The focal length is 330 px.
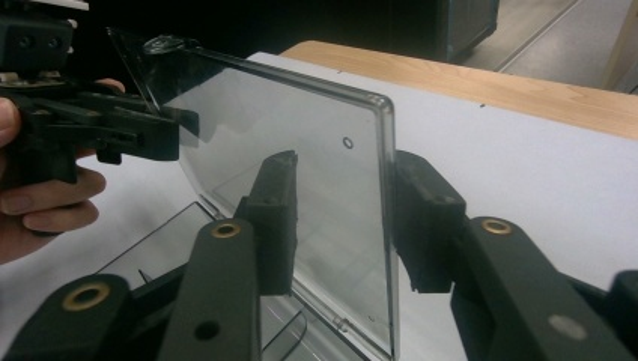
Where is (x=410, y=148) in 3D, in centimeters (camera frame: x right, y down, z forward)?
(8.6, -3.0, 30.8)

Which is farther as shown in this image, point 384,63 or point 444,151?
point 384,63

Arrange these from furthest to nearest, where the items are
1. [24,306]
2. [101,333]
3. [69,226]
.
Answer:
[24,306]
[69,226]
[101,333]

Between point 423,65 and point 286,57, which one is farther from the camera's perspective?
point 286,57

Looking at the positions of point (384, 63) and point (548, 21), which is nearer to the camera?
point (384, 63)

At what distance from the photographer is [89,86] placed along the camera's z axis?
0.758 feet

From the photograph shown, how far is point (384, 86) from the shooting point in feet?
1.314

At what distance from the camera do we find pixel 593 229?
0.210m

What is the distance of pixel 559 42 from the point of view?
169.1 cm

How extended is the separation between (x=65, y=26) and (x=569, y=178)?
1.237ft

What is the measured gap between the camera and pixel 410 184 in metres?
0.085

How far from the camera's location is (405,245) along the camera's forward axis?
90mm

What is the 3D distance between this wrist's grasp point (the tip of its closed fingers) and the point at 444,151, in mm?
212

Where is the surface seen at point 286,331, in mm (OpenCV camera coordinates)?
(-20, 94, 203)

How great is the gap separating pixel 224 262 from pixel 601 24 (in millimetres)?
2426

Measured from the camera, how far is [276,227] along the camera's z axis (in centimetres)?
7.6

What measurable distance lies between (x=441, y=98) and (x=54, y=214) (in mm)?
358

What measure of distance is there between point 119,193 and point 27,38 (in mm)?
188

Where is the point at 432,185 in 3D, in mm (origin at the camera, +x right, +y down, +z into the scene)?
(29, 1, 83)

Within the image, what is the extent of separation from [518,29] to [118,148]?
7.600ft

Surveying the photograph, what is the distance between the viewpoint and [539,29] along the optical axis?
72.90 inches

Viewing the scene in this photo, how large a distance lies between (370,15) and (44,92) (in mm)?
1266

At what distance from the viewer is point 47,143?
177 mm

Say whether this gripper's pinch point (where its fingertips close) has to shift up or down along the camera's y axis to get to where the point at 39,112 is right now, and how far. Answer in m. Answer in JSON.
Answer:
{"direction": "up", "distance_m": 0.043}

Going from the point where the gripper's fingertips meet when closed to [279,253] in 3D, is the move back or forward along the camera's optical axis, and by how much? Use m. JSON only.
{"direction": "back", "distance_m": 0.035}

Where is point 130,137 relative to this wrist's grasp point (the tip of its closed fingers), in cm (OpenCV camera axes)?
(-11.4, -3.0, 6.9)

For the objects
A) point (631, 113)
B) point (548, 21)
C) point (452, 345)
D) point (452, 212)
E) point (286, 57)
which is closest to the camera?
point (452, 212)
